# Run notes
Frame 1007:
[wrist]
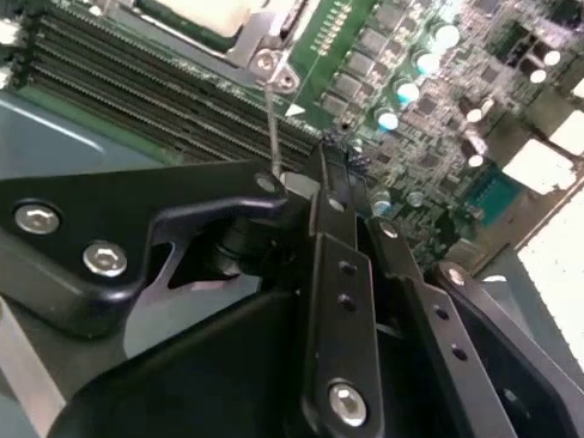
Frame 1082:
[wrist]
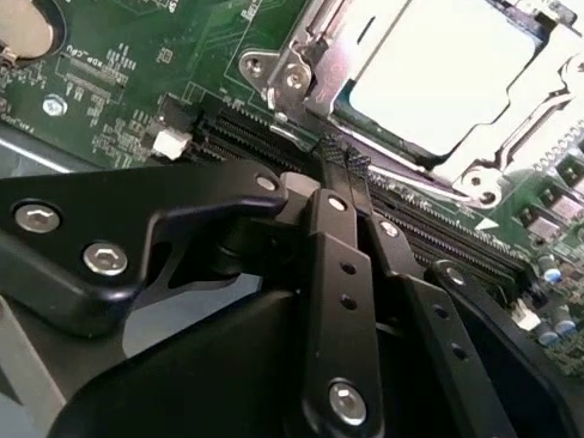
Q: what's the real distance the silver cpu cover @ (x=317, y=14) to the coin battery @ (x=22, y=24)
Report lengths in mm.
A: Around 87mm.
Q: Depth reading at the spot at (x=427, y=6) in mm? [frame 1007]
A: Around 180mm.
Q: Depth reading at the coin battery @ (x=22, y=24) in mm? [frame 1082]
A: Around 137mm.
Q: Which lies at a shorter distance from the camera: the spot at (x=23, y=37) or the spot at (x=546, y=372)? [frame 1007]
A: The spot at (x=546, y=372).
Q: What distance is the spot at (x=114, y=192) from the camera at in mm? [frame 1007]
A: Around 85mm.
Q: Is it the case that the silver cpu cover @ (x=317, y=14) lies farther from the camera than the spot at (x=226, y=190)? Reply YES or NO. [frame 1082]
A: YES.
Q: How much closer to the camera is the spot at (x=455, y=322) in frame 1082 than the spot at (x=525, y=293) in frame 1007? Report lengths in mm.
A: 95mm.
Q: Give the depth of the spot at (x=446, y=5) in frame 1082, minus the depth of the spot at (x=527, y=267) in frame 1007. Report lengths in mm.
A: -69mm.
